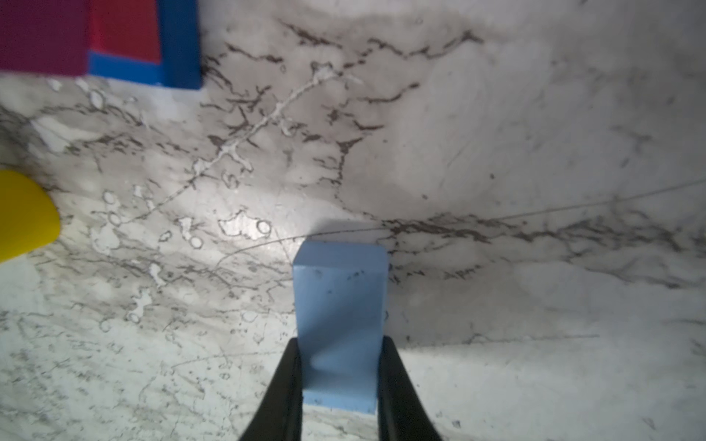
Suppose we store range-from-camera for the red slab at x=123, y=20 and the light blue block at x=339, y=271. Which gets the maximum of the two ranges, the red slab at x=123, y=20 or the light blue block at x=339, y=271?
the light blue block
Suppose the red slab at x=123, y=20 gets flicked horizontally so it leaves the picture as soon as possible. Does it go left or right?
left
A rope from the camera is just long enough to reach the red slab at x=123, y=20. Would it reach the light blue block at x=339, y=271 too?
no
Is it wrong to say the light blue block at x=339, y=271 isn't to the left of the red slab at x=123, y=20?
no
